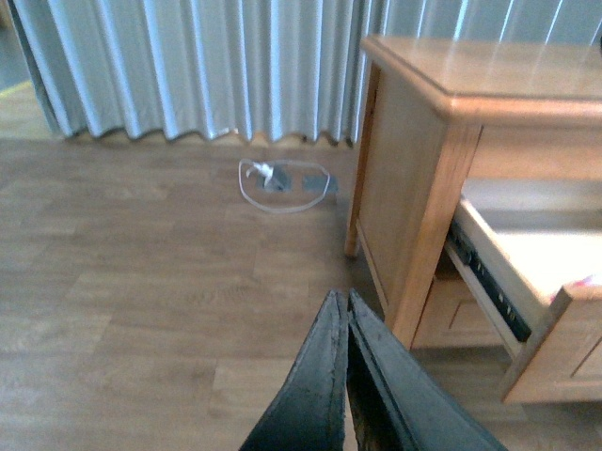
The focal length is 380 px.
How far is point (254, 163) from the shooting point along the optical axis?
1.429 meters

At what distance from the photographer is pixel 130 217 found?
3.732ft

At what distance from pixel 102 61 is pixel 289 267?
3.728 ft

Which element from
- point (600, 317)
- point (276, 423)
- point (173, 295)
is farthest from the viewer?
point (173, 295)

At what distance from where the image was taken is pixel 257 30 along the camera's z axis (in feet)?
4.589

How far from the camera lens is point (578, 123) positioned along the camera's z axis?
0.379 metres

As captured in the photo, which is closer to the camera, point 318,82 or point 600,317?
point 600,317

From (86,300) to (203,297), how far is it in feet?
0.869

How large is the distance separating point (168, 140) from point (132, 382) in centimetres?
121.4

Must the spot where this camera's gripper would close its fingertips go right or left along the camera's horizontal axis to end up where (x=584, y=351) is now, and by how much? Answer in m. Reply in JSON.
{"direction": "right", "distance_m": 0.234}

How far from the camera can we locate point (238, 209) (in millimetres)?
1202

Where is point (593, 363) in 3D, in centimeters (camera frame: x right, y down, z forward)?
(26.0, 11.8, 33.0)

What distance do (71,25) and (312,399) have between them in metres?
1.715

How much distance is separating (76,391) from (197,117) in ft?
3.985

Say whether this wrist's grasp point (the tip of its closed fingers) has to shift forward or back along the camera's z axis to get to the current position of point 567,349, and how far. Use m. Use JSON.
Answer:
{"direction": "forward", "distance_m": 0.214}

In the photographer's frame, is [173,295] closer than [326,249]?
Yes

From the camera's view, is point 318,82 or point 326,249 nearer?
point 326,249

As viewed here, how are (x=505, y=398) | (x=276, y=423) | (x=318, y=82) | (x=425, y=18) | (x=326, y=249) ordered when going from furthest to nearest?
1. (x=318, y=82)
2. (x=425, y=18)
3. (x=326, y=249)
4. (x=505, y=398)
5. (x=276, y=423)

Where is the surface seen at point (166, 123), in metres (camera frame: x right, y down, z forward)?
(-0.559, -0.449, 1.562)

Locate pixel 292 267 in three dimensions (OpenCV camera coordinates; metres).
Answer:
(-0.022, 0.094, 0.972)

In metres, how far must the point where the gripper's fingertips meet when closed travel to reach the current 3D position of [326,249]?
0.941

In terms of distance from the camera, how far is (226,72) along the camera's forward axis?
1.496m

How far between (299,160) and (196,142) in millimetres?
478

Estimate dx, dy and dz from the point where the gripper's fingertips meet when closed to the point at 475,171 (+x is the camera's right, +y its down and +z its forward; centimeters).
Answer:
(18.7, -8.8, 31.7)

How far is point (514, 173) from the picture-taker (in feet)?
1.389

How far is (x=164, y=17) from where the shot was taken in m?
1.351

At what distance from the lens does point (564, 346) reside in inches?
12.27
